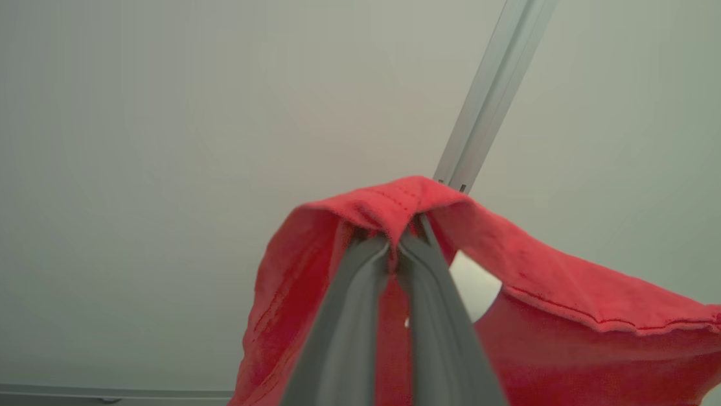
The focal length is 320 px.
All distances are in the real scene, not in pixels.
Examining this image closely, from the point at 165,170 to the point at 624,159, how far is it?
2.293ft

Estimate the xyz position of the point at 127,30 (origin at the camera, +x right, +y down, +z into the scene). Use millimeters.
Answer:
(-234, -173, 313)

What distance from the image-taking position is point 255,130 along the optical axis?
379 mm

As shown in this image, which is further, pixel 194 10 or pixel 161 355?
pixel 161 355

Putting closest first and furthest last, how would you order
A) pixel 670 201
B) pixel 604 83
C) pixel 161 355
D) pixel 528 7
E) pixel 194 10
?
pixel 194 10, pixel 528 7, pixel 604 83, pixel 161 355, pixel 670 201

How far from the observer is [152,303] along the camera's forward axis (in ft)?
1.483

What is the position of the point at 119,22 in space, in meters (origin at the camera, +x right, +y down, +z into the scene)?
(-0.240, -0.179, 0.308)

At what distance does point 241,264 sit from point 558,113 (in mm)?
513

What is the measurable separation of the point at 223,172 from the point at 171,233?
0.107 m

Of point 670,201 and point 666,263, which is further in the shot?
point 666,263

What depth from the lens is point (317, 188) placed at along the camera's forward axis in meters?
0.425

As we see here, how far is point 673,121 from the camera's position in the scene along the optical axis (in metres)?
0.488

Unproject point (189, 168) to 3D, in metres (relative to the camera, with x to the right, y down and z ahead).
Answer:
(-0.202, -0.041, 0.385)

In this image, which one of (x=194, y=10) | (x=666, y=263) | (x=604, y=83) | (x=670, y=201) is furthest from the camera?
(x=666, y=263)

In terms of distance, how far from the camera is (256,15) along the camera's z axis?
32.5 centimetres

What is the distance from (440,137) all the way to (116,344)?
540 mm

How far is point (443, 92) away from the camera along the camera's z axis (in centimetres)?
39.7

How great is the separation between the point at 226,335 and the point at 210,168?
265 millimetres

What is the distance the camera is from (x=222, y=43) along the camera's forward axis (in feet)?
1.090

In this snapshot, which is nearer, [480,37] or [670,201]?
[480,37]

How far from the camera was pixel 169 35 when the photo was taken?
0.321 meters

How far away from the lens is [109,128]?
0.351 meters

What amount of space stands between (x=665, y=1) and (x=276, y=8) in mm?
545
